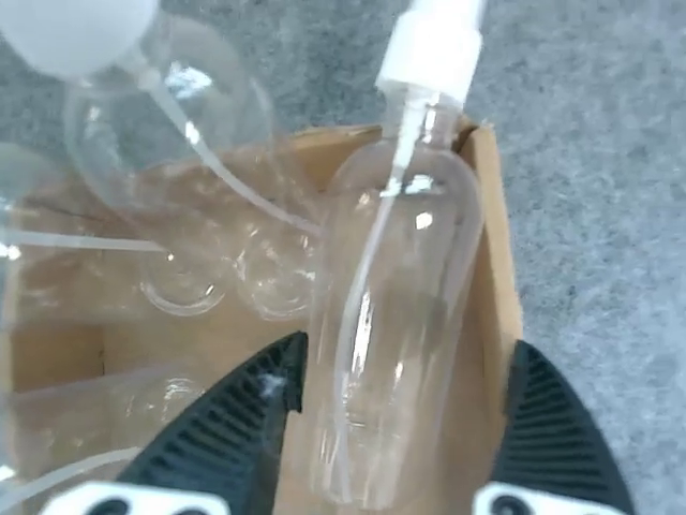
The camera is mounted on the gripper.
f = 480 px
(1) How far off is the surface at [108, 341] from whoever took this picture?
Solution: 7.3 in
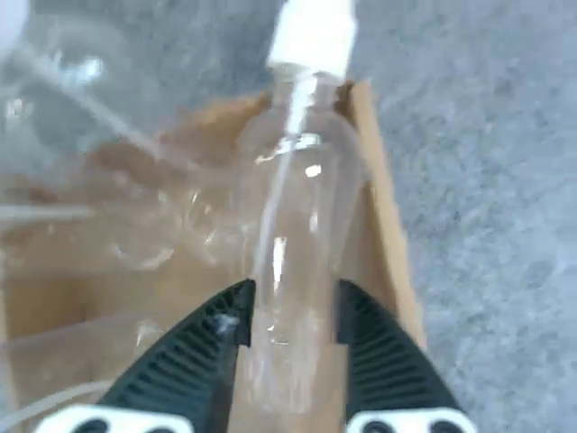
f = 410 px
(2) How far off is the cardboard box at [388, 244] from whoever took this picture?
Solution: 4.9 in
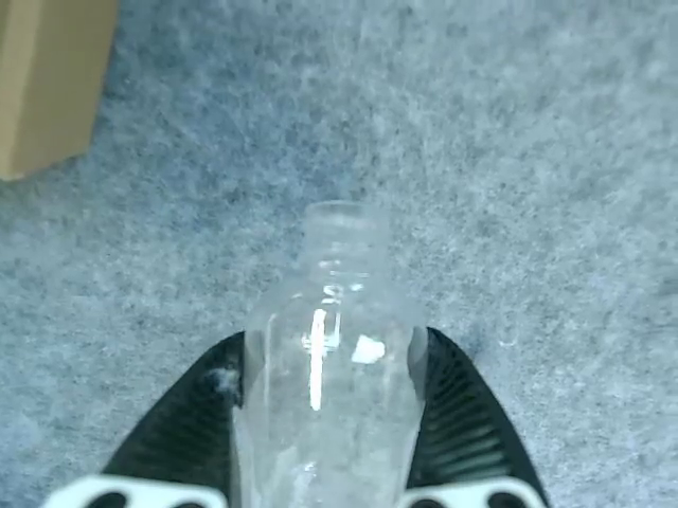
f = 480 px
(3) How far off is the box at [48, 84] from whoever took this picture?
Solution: 4.0 in
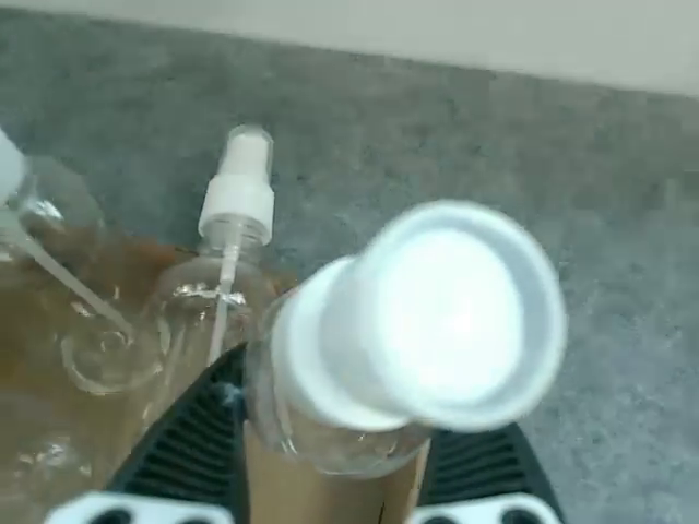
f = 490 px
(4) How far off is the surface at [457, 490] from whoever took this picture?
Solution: 3.2 in
